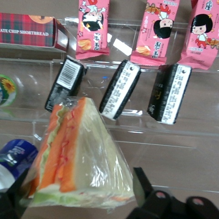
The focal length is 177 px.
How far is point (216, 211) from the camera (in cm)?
8.3
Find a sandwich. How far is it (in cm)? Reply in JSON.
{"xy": [81, 157], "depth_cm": 13.9}
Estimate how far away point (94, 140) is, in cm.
17.1
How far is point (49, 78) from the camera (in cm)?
35.2
